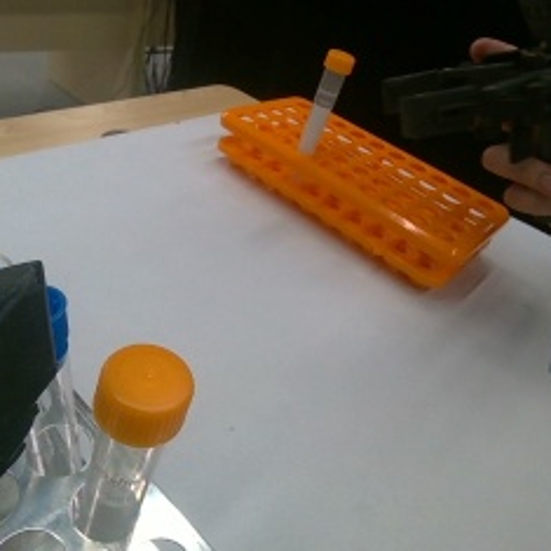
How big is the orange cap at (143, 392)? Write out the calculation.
Actual span ≈ 2.1 cm
Edge pixels: (127, 442), (158, 349)
Span in the image = √((158 - 127)² + (442 - 349)²) = 98 px
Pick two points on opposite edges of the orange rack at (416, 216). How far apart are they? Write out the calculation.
Actual span ≈ 24.1 cm
Edge pixels: (223, 115), (475, 254)
Span in the image = √((475 - 223)² + (254 - 115)²) = 288 px
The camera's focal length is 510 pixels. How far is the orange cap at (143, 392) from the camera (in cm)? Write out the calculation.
Depth = focal length · actual span / span in the image = 510 · 2.1 / 98 = 10.9 cm
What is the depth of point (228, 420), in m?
0.259
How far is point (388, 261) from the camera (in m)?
0.390
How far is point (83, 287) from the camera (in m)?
0.309
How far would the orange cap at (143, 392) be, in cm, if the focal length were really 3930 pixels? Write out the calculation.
Depth = focal length · actual span / span in the image = 3930 · 2.1 / 98 = 84.2 cm
